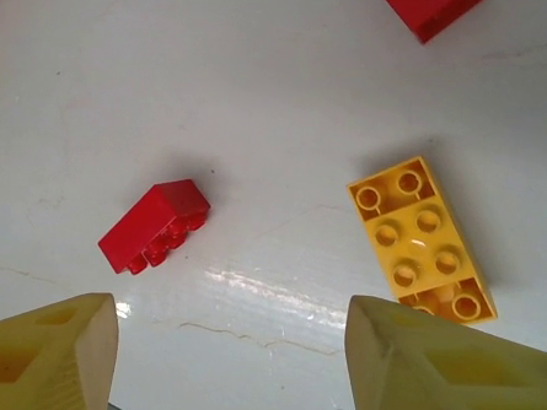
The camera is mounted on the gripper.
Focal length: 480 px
Which horizontal direction in the camera image points from the red brick at (156,226) toward the yellow brick at (422,241): right or left?
[a] left
[b] right
[b]
Of the gripper's right or left sides in the wrist camera view, which one has the yellow brick at (422,241)?
[a] left
[b] right
[b]
